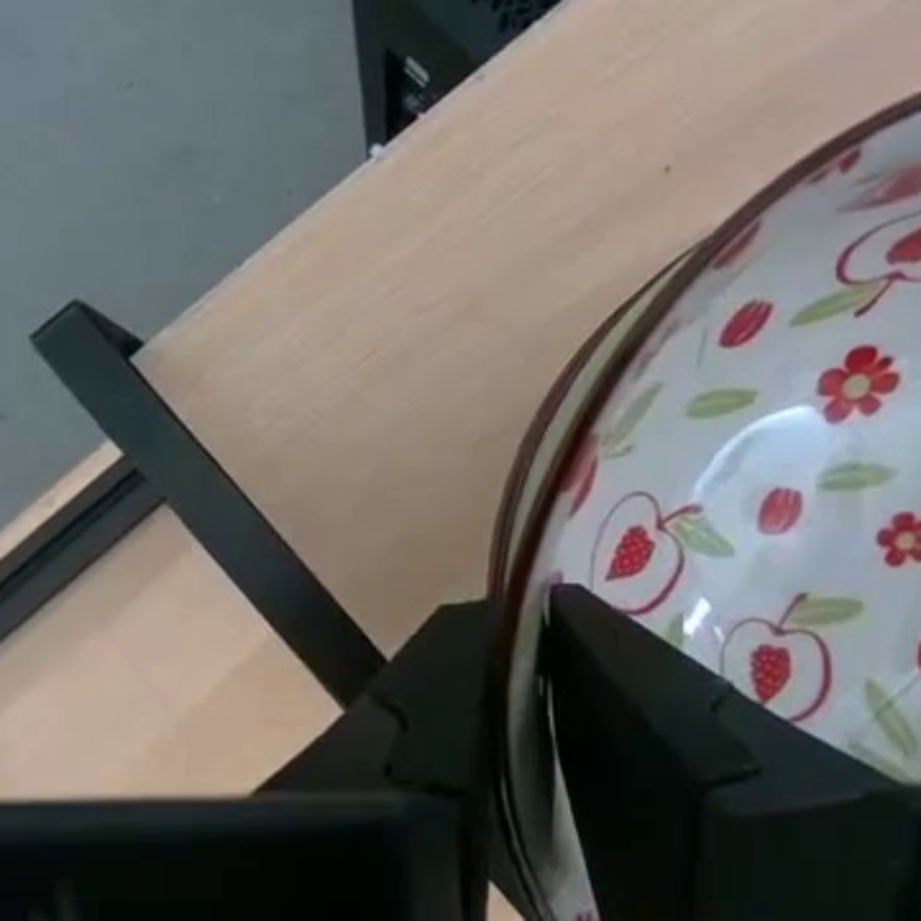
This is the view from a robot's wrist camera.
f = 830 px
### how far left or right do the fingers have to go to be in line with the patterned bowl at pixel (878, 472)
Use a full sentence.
The arm's lateral step to align the jaws with the patterned bowl at pixel (878, 472) is 56 mm right.

